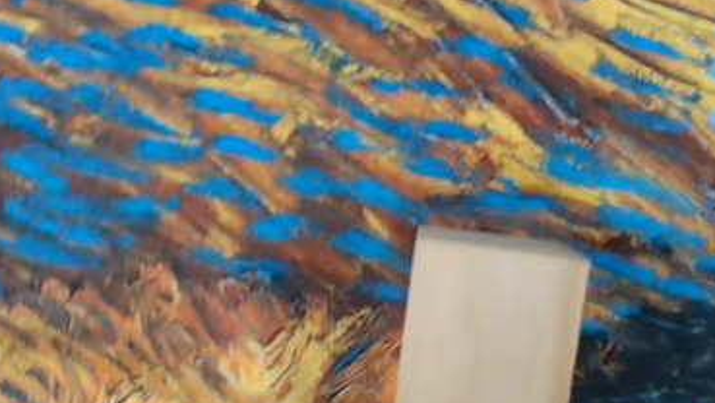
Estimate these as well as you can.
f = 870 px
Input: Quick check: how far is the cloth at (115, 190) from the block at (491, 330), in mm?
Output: 162 mm.
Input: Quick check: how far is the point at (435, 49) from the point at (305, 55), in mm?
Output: 51 mm.
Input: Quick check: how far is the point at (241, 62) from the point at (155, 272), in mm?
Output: 90 mm.
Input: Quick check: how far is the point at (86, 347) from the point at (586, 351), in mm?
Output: 202 mm.
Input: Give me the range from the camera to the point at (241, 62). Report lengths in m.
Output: 0.35 m.
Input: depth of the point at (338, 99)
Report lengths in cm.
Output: 35 cm.
